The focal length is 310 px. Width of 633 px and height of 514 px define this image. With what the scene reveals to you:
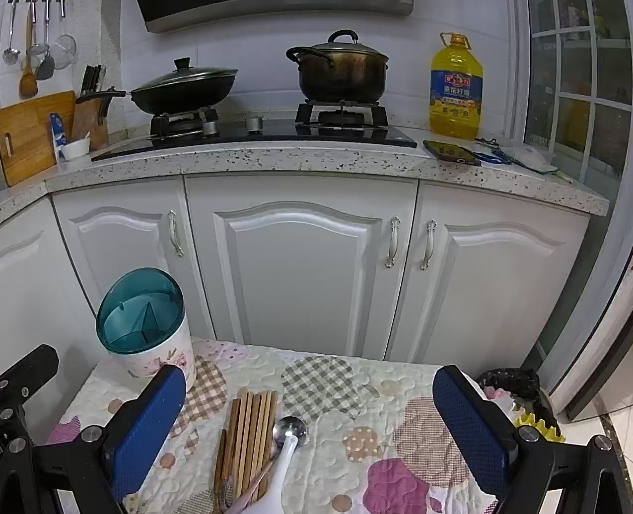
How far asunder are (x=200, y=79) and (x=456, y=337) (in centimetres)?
92.7

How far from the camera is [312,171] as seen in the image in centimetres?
52.4

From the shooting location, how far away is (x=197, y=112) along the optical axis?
79.2cm

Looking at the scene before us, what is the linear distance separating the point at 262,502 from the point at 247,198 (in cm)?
49.4

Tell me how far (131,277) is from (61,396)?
67.9cm

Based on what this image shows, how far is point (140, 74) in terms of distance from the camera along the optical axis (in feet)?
3.01

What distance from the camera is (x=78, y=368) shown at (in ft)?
2.29

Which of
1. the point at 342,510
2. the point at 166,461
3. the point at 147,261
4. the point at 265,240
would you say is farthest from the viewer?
the point at 147,261

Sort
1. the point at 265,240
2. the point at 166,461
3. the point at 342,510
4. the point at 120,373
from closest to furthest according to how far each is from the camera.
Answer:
the point at 342,510, the point at 166,461, the point at 120,373, the point at 265,240

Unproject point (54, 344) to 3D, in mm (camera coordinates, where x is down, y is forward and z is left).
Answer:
(230, 606, 748)

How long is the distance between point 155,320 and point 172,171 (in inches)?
11.68

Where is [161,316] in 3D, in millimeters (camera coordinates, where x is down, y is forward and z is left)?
(77, 371, 209)

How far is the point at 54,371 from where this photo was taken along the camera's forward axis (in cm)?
11.6

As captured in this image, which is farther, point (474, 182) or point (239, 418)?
point (474, 182)

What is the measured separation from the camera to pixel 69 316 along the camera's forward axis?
68.0cm

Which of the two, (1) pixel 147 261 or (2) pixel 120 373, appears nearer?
(2) pixel 120 373

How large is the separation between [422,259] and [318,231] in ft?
0.71

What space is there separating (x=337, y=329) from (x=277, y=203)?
33.3cm

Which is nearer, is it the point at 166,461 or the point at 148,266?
the point at 166,461

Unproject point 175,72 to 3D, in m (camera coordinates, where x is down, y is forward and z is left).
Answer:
(-0.543, 0.695, 0.394)

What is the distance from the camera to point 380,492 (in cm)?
24.9

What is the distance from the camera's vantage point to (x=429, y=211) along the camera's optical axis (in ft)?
1.78

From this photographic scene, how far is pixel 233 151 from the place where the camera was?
49.6 cm
